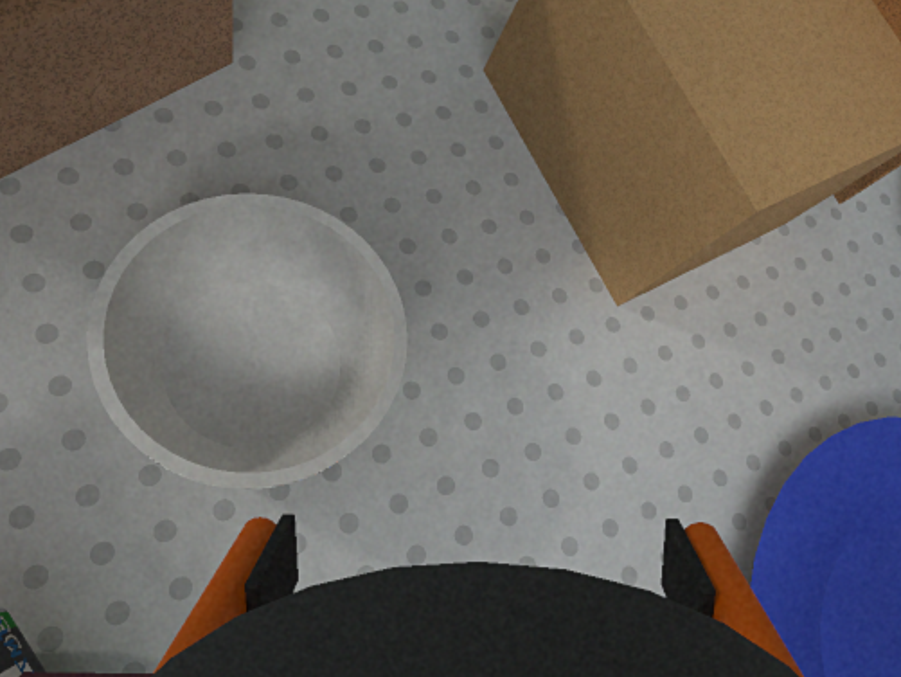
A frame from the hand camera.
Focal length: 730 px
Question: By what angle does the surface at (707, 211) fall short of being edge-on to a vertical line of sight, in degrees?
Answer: ~0 degrees

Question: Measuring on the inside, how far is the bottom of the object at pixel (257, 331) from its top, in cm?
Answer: ~3.3 cm

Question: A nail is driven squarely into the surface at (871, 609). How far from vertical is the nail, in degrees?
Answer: ~0 degrees

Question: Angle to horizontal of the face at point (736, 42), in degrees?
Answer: ~0 degrees

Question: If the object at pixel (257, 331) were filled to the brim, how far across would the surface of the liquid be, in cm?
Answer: ~7.4 cm

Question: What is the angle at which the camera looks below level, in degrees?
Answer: ~67 degrees

